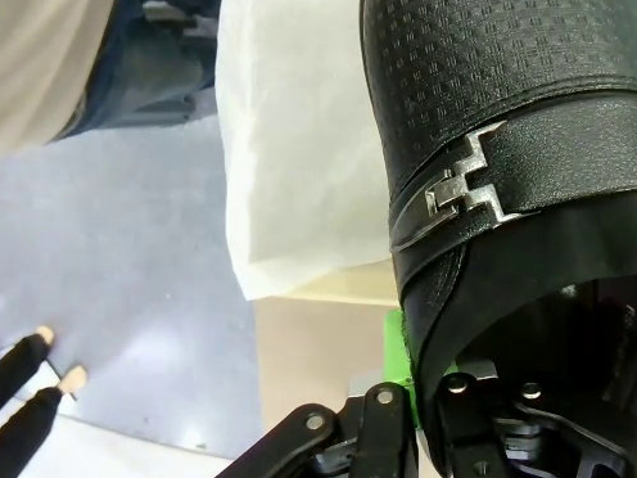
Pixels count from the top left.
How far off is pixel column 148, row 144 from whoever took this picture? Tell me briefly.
Estimated at 1328mm.
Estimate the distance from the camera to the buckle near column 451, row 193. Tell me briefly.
Roughly 103mm.
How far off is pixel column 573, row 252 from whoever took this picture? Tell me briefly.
Depth: 85mm.
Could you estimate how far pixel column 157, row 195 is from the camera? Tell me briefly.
Close to 1378mm.
